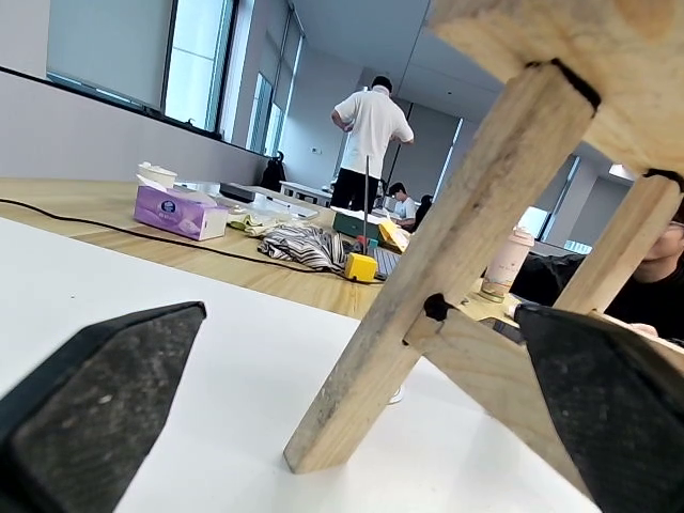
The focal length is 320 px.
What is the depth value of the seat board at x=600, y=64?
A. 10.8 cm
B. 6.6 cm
A. 10.8 cm

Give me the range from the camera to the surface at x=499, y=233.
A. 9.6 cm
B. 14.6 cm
B. 14.6 cm

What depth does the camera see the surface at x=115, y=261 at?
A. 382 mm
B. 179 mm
A. 382 mm

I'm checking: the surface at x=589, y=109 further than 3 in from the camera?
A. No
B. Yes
B. Yes

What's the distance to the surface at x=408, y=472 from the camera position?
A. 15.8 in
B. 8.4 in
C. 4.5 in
B. 8.4 in

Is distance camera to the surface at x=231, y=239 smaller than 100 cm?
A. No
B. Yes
B. Yes

